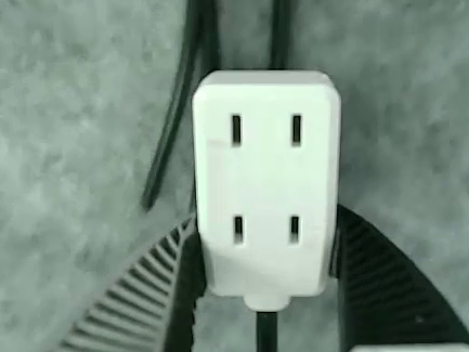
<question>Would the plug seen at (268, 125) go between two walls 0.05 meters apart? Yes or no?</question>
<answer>yes</answer>
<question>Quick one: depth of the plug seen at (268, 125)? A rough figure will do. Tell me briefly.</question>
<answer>Relative to the camera, the plug seen at (268, 125) sits at a depth of 9 centimeters.</answer>
